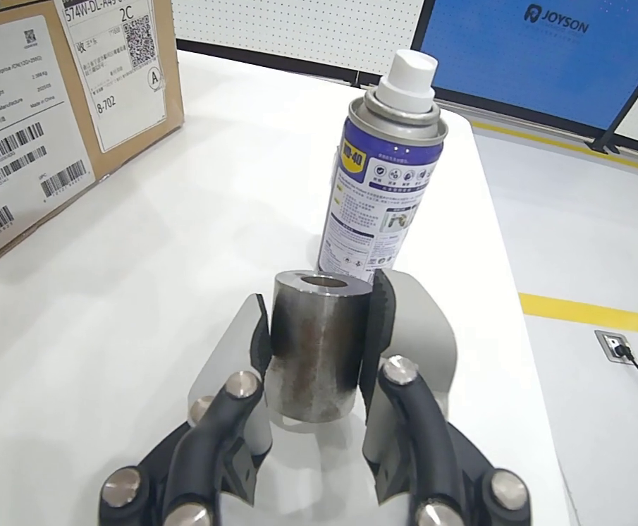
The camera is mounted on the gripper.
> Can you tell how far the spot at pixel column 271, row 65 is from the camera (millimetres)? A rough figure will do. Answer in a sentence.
The depth is 2198 millimeters.
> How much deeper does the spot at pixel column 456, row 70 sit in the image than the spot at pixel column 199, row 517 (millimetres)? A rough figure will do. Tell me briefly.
Close to 2041 millimeters.
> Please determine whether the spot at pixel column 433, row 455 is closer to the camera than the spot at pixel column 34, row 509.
yes
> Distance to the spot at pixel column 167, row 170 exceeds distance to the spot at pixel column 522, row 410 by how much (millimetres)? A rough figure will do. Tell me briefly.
Approximately 107 millimeters.
